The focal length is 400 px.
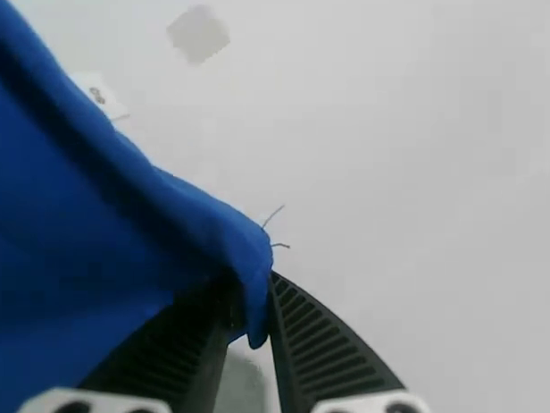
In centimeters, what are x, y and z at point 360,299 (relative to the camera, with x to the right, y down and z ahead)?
(14.5, 15.7, 68.3)

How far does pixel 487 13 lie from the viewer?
61.6cm

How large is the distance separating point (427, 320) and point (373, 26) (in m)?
0.482

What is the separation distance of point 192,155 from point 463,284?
489 millimetres

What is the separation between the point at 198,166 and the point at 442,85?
0.411 metres

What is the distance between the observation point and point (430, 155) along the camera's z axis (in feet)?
2.116

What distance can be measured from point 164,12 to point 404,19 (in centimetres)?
37.0

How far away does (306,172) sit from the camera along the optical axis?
26.37 inches

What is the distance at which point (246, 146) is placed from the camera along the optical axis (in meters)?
0.667

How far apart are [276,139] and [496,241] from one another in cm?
39.0

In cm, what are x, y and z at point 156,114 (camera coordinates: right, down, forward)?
(-18.8, -14.5, 64.3)

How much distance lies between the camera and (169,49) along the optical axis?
2.051ft

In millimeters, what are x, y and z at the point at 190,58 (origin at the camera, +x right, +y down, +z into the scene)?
(-132, -231, 633)

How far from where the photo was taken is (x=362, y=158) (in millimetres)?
659

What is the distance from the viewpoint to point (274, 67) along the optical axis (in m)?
0.643

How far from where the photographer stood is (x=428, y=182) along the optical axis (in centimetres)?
65.0

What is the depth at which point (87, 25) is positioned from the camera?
0.572 meters

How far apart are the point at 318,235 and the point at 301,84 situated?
25.1 centimetres
